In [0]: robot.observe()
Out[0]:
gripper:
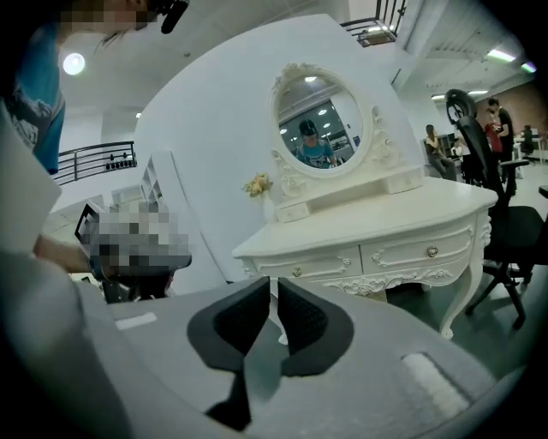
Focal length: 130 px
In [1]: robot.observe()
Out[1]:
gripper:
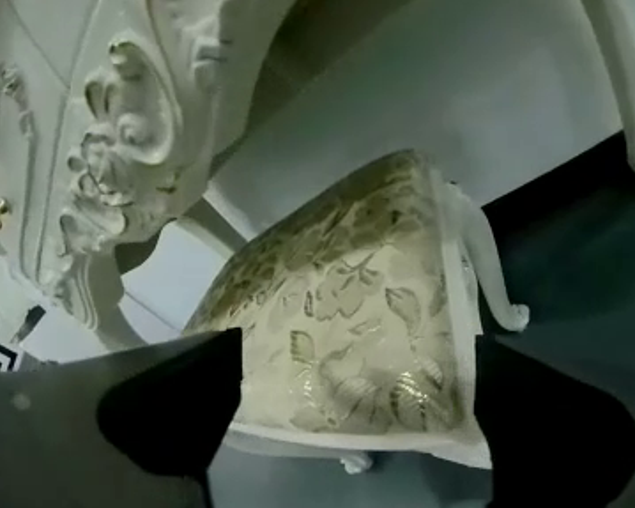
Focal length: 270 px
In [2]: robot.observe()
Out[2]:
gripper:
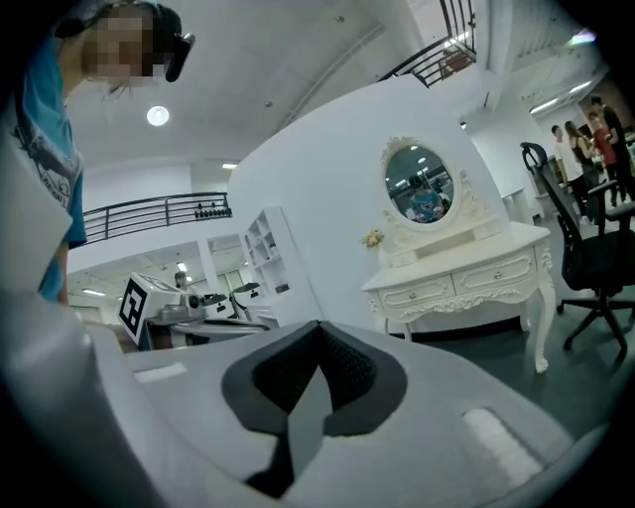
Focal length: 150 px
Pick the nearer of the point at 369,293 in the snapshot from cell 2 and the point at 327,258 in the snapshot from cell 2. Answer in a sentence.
I'd say the point at 369,293 in the snapshot from cell 2.
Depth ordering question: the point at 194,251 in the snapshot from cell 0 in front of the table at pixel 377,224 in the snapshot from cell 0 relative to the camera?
nope
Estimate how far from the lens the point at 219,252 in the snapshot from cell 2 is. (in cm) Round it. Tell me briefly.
Somewhere near 412 centimeters.
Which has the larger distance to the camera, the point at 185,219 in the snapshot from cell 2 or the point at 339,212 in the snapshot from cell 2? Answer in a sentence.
It would be the point at 185,219 in the snapshot from cell 2.
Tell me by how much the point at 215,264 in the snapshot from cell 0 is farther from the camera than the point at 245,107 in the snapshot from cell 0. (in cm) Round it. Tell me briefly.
About 77 centimeters.
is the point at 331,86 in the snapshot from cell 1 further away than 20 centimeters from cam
yep
